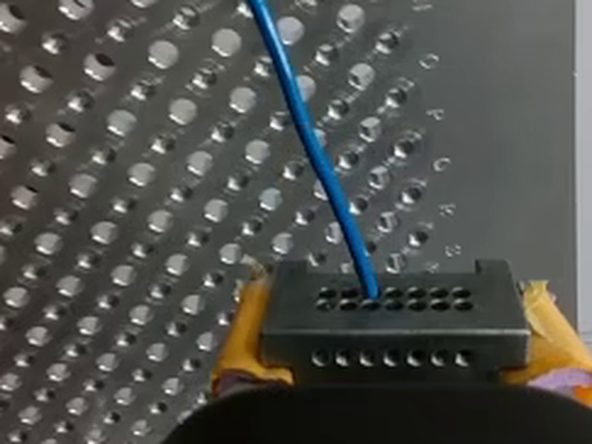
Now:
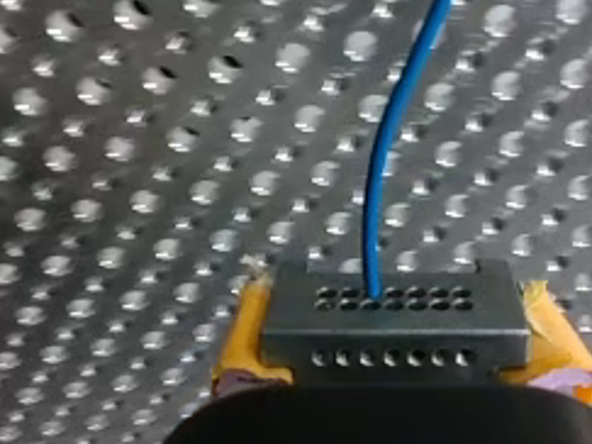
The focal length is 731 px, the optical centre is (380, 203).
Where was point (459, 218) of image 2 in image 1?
[127, 286]
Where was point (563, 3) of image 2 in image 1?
[169, 108]
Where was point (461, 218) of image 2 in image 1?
[130, 285]
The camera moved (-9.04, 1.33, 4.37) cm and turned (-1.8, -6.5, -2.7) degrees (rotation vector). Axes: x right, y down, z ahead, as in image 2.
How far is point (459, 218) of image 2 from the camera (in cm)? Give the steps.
In image 1: (127, 286)
Lens distortion: small
Without the rotation = (127, 286) rotated by (1.8, 6.5, 2.7) degrees = (214, 251)
Shift in x = 214 - 459 = -245 px
Pixels from centre = 214 - 380 = -166 px
Depth = (focal length * move right - pixels from centre * move ahead) / shift = (731 * (-9.04) - (-166) * 4.37) / (-245) = (-6608.24 - (-725.42)) / (-245) = -5882.82 / (-245) = 24.0 cm
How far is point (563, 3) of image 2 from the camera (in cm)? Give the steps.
In image 1: (169, 108)
Lens distortion: small
Without the rotation = (169, 108) rotated by (1.8, 6.5, 2.7) degrees = (261, 80)
Shift in x = 261 - 563 = -302 px
Pixels from centre = 261 - 380 = -119 px
Depth = (focal length * move right - pixels from centre * move ahead) / shift = (731 * (-9.04) - (-119) * 4.37) / (-302) = (-6608.24 - (-520.03)) / (-302) = -6088.21 / (-302) = 20.2 cm
